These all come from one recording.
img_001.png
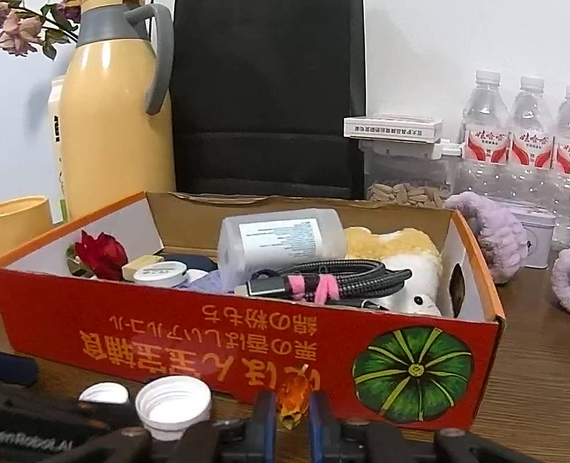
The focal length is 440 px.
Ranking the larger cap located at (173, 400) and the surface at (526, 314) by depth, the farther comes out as the surface at (526, 314).
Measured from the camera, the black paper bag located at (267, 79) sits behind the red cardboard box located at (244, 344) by 31.0 cm.
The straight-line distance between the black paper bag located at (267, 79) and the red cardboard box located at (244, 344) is 39.7 cm.
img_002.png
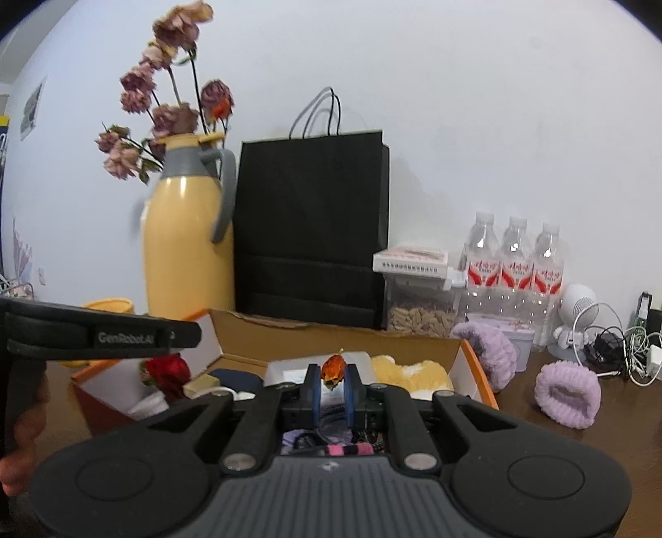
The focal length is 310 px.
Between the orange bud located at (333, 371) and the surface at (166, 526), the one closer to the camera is the surface at (166, 526).
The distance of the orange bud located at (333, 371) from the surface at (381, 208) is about 33.6 cm.
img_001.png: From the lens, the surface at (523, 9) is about 48.3 cm away.
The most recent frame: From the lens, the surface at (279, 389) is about 9.6 cm away.
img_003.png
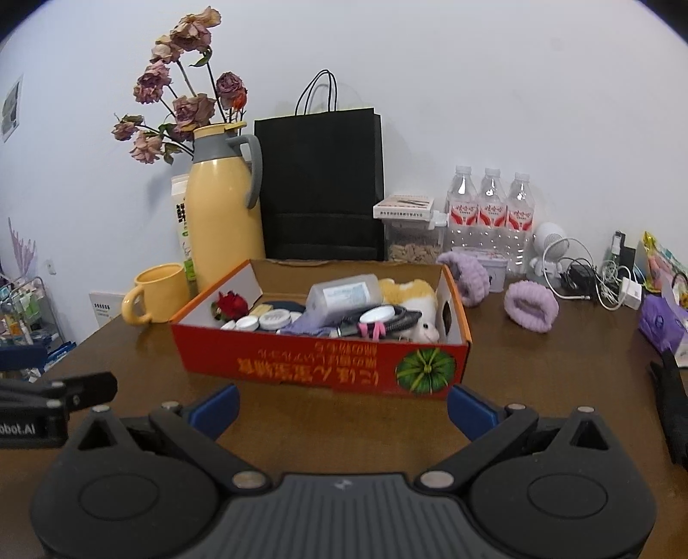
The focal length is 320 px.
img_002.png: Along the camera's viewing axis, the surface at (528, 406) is 29.8 cm out.
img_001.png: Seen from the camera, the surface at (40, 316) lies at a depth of 25.4 cm.
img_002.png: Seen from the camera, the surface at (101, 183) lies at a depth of 73.5 cm.
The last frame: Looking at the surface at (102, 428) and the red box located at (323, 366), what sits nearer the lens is the surface at (102, 428).
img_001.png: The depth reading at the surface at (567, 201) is 49.1 cm.
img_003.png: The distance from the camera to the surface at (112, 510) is 3.7 cm.
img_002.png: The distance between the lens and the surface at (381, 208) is 42.5 cm.
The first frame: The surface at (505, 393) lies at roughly 23.3 cm from the camera.
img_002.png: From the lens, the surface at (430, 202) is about 50.0 cm away.
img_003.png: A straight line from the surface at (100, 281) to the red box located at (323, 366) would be 120.1 cm long.
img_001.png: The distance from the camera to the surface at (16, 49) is 49.4 cm.
